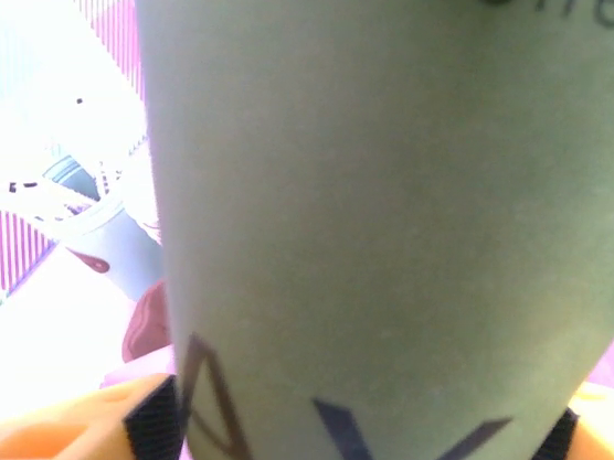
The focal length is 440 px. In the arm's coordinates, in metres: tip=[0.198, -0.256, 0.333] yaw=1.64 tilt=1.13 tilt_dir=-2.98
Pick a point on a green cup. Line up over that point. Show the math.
Green cup: pixel (431, 179)
Going straight down, the gripper lands at: (348, 397)
Offset right in the image ~ 0.020 m
Offset up in the image ~ 0.002 m
Image right, in the arm's axes = (cos(yaw), sin(yaw)) = (cos(1.64), sin(1.64)) = (-0.069, 0.998)
Image up, in the arm's axes = (-sin(yaw), cos(yaw)) = (-0.998, -0.069)
Move = offset right * image right + offset up * image up = 0.020 * (-0.069, 0.998) + 0.002 * (-0.998, -0.069) = (-0.003, 0.020) m
Target = tip + move = (0.198, -0.256) + (-0.003, 0.020) = (0.195, -0.236) m
Distance to move = sqrt((-0.003)**2 + 0.020**2) = 0.02022 m
Lined up already (within 0.02 m)? 0.02022 >= 0.02, so no
